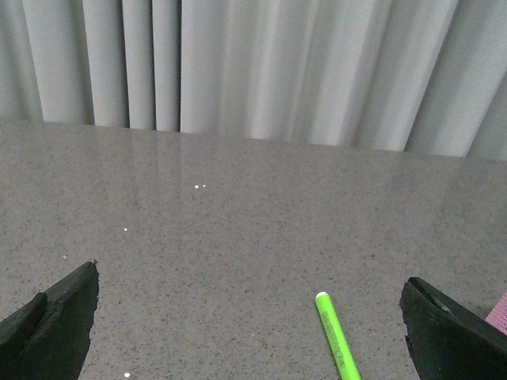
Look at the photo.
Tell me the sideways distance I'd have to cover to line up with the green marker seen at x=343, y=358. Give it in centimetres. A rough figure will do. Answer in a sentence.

Laterally, the green marker seen at x=343, y=358 lies away from the gripper tips by 10 cm right.

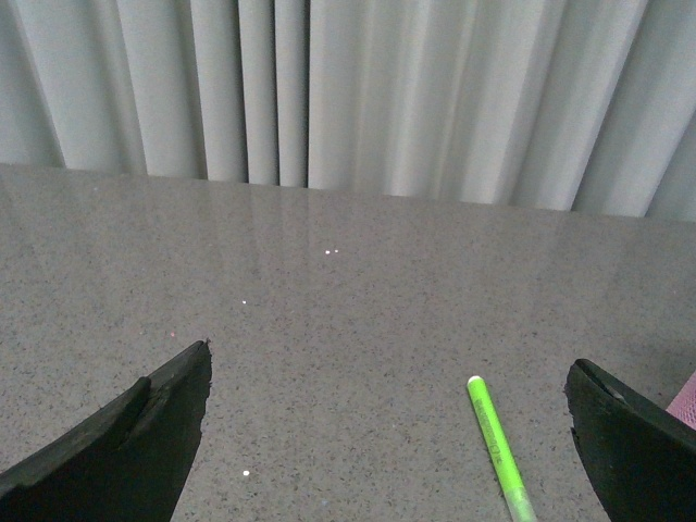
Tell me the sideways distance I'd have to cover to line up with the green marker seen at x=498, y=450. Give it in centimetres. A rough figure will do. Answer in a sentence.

Laterally, the green marker seen at x=498, y=450 lies away from the gripper tips by 10 cm right.

